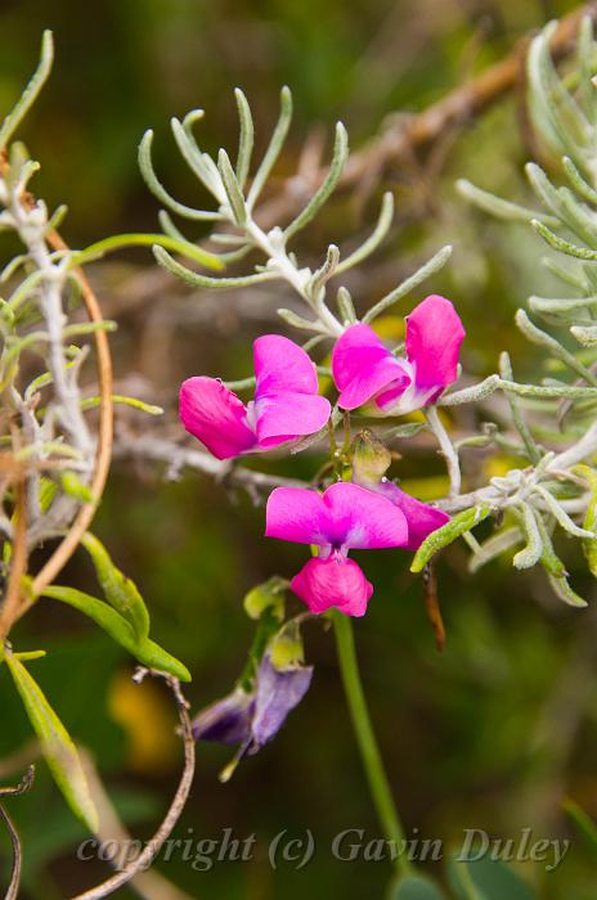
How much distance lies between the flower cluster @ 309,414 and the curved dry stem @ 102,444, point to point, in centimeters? roughly 2.5 centimeters
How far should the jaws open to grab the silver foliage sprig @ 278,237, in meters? roughly 0.027 meters
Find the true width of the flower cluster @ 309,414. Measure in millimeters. roughly 34 millimeters
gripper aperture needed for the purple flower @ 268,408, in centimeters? roughly 1.7 centimeters
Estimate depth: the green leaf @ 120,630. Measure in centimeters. roughly 16.6 centimeters
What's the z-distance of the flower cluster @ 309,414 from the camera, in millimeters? roughly 165 millimeters
